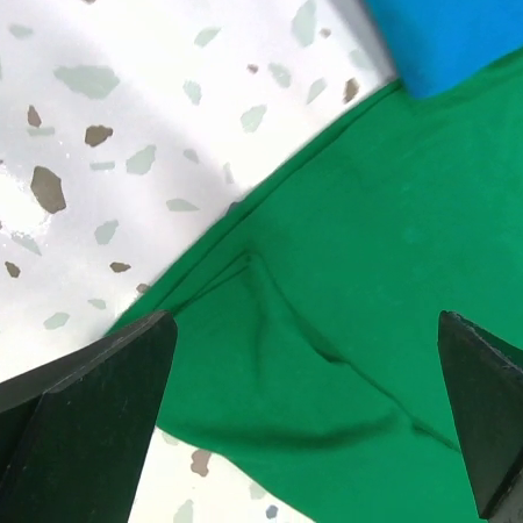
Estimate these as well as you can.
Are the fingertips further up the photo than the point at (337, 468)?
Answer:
yes
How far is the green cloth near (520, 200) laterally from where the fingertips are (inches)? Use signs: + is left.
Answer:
-5.2
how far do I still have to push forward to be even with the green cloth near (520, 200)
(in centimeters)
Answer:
13.5
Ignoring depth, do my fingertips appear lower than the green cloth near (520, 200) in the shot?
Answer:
yes
